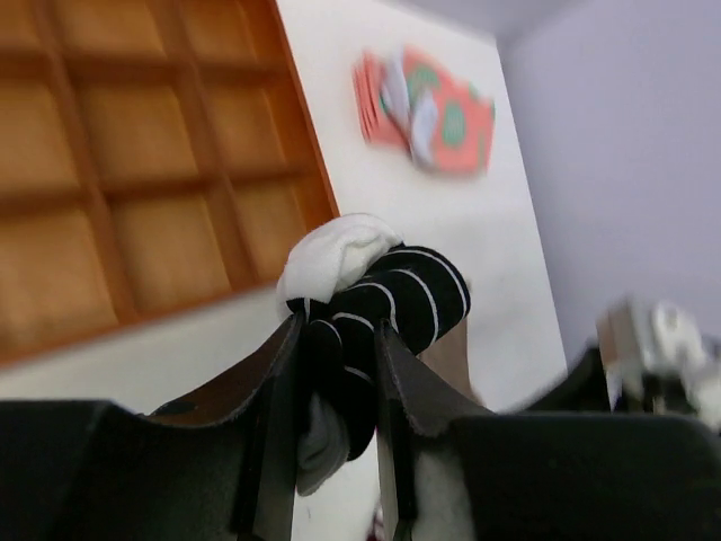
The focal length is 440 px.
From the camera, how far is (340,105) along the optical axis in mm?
456

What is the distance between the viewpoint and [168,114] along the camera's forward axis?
338 mm

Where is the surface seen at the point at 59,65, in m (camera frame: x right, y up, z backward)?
(-0.181, 0.125, -0.263)

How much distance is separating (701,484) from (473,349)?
0.513 meters

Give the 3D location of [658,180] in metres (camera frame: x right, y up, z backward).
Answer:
(0.392, 0.121, -0.571)

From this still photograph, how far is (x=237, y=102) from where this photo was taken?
37.5cm

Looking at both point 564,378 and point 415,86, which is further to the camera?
point 415,86

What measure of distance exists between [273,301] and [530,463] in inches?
13.88

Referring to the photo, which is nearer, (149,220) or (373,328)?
(373,328)

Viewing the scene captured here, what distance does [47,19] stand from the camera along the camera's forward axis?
29.7 cm

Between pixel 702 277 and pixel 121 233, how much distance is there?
0.646 m

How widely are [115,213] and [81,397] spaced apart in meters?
0.123

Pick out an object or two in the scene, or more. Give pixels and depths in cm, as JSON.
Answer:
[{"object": "rolled black striped sock", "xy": [394, 299], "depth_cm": 14.2}]

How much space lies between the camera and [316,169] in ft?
1.205

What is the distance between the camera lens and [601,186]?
0.626m

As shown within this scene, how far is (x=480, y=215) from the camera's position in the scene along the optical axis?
577mm

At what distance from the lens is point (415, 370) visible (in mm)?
96

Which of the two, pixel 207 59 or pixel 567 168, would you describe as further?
pixel 567 168
